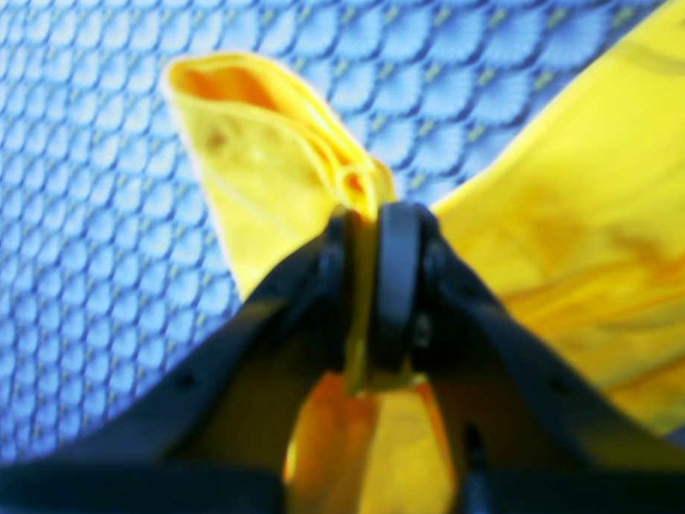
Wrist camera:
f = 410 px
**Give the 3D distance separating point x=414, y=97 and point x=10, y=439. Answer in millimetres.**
456 millimetres

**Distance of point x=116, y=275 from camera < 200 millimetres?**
No

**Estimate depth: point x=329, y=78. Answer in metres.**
0.229 metres

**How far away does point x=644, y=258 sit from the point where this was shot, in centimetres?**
16.9 centimetres

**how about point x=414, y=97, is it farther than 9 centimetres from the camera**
Yes

